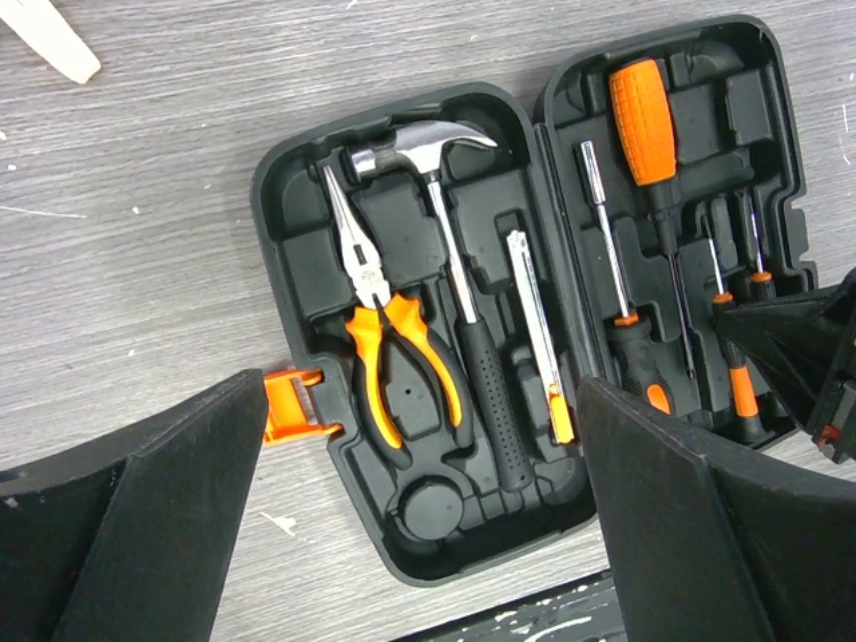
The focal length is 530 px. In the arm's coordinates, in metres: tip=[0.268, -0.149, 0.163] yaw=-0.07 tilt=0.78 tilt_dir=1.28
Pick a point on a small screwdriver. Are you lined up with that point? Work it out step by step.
Small screwdriver: at (629, 337)
Where the gripper would land if lowered vertically: (371, 326)
Error right in the picture: about 0.144 m
Error up in the picture: about -0.007 m
Picture right, in the arm's axes = (cos(yaw), sin(yaw)) = (cos(-0.07), sin(-0.07)) = (0.998, -0.070)
Picture up, in the arm's axes = (-sin(yaw), cos(yaw)) = (0.070, 0.998)
Move = error right * picture right + error up * picture up = 0.144 * (0.998, -0.070) + (-0.007) * (0.070, 0.998) = (0.143, -0.017) m
New position = tip + move = (0.268, -0.149) + (0.143, -0.017) = (0.411, -0.166) m
Distance to move = sqrt(0.143^2 + (-0.017)^2) = 0.144 m
Lined up (within 0.02 m)? 0.144 >= 0.02, so no
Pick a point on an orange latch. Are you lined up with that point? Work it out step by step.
Orange latch: at (289, 424)
Where the gripper would land if lowered vertically: (371, 326)
Error right in the picture: about -0.042 m
Error up in the picture: about -0.057 m
Picture right, in the arm's axes = (cos(yaw), sin(yaw)) = (cos(-0.07), sin(-0.07)) = (0.998, -0.070)
Picture up, in the arm's axes = (-sin(yaw), cos(yaw)) = (0.070, 0.998)
Move = error right * picture right + error up * picture up = -0.042 * (0.998, -0.070) + (-0.057) * (0.070, 0.998) = (-0.046, -0.054) m
New position = tip + move = (0.268, -0.149) + (-0.046, -0.054) = (0.222, -0.203) m
Distance to move = sqrt((-0.046)^2 + (-0.054)^2) = 0.071 m
Lined up (within 0.02 m)? 0.071 >= 0.02, so no
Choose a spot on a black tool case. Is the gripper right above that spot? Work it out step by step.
Black tool case: at (442, 522)
Where the gripper would land if lowered vertically: (371, 326)
Error right in the picture: about 0.042 m
Error up in the picture: about -0.115 m
Picture right, in the arm's axes = (cos(yaw), sin(yaw)) = (cos(-0.07), sin(-0.07)) = (0.998, -0.070)
Picture up, in the arm's axes = (-sin(yaw), cos(yaw)) = (0.070, 0.998)
Move = error right * picture right + error up * picture up = 0.042 * (0.998, -0.070) + (-0.115) * (0.070, 0.998) = (0.034, -0.118) m
New position = tip + move = (0.268, -0.149) + (0.034, -0.118) = (0.302, -0.267) m
Distance to move = sqrt(0.034^2 + (-0.118)^2) = 0.123 m
Lined up (within 0.02 m)? 0.123 >= 0.02, so no
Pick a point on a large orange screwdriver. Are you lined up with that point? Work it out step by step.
Large orange screwdriver: at (639, 103)
Where the gripper would land if lowered vertically: (371, 326)
Error right in the picture: about 0.138 m
Error up in the picture: about 0.118 m
Picture right, in the arm's axes = (cos(yaw), sin(yaw)) = (cos(-0.07), sin(-0.07)) = (0.998, -0.070)
Picture up, in the arm's axes = (-sin(yaw), cos(yaw)) = (0.070, 0.998)
Move = error right * picture right + error up * picture up = 0.138 * (0.998, -0.070) + 0.118 * (0.070, 0.998) = (0.146, 0.108) m
New position = tip + move = (0.268, -0.149) + (0.146, 0.108) = (0.414, -0.041) m
Distance to move = sqrt(0.146^2 + 0.108^2) = 0.182 m
Lined up (within 0.02 m)? 0.182 >= 0.02, so no
